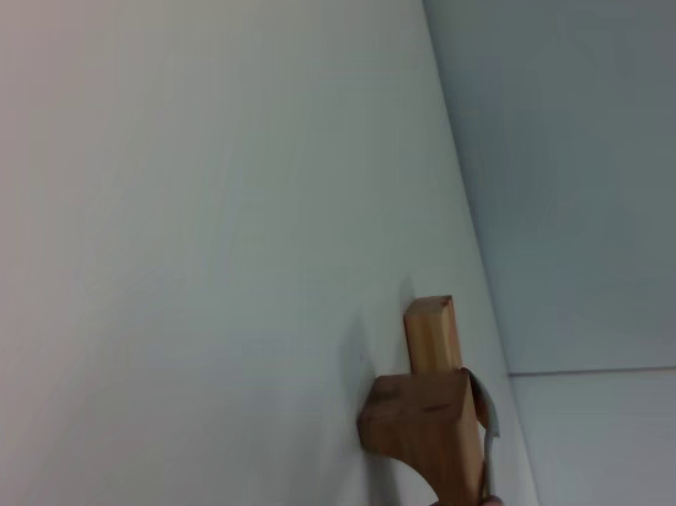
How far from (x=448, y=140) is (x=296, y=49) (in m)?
0.290

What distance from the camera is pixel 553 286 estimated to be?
0.580 meters

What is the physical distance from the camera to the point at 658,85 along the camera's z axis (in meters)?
0.464

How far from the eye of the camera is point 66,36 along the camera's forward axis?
0.103m

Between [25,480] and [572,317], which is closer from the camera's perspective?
[25,480]

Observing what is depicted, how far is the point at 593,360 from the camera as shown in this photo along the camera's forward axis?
0.625 meters

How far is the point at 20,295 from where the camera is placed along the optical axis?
8.8 centimetres

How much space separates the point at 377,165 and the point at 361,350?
3.26 inches

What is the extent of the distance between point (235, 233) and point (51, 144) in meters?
0.055

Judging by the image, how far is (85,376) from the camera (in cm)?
9.8

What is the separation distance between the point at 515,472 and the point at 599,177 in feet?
0.830

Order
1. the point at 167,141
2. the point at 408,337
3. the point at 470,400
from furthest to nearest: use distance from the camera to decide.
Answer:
the point at 408,337 > the point at 470,400 > the point at 167,141

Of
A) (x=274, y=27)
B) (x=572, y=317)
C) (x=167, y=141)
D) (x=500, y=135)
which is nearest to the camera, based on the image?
(x=167, y=141)

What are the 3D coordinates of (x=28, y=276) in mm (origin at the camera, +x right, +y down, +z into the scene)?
(-37, 3, 90)

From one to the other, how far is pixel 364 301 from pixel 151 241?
12.4cm

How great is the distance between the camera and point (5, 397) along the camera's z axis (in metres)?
0.084

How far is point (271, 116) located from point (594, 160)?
376 millimetres

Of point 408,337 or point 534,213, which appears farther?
point 534,213

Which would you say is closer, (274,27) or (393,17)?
(274,27)

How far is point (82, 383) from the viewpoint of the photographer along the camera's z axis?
97mm

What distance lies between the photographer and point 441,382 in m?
0.223

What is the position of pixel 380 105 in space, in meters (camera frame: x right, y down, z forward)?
(0.017, -0.058, 0.295)

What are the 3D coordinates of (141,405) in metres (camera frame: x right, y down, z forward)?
(-0.029, 0.023, 0.110)
